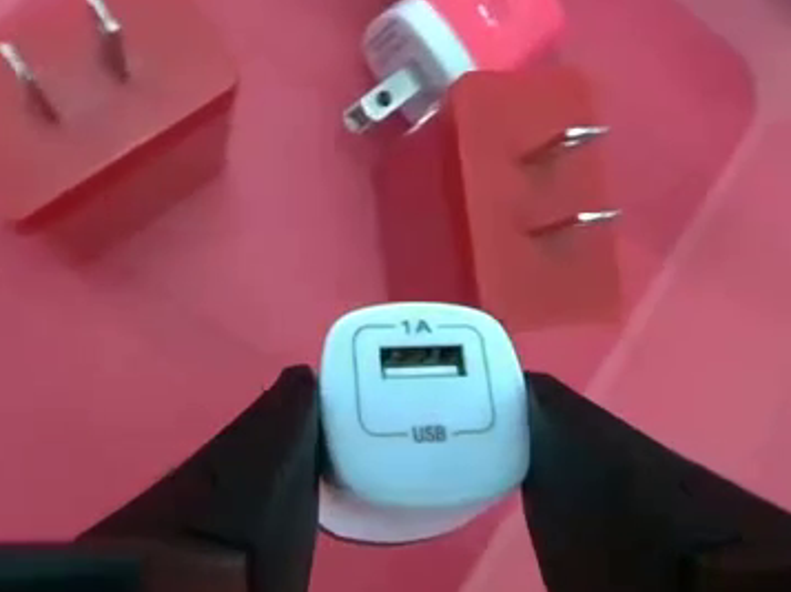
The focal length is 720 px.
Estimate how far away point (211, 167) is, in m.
0.168
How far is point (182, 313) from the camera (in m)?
0.164
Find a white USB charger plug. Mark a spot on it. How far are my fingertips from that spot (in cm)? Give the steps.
Where the fingertips would meet: at (421, 402), depth: about 10.9 cm
White USB charger plug: at (413, 415), depth: about 9.0 cm
Ahead = object depth - fingertip depth = 9.0 - 10.9 = -1.9 cm
Right of the fingertips: about -0.3 cm
Down from the fingertips: about -0.1 cm
Distance = sqrt(ahead^2 + right^2 + down^2) = sqrt((-1.9)^2 + (-0.3)^2 + (-0.1)^2) = 1.9 cm
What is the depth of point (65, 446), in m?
0.156
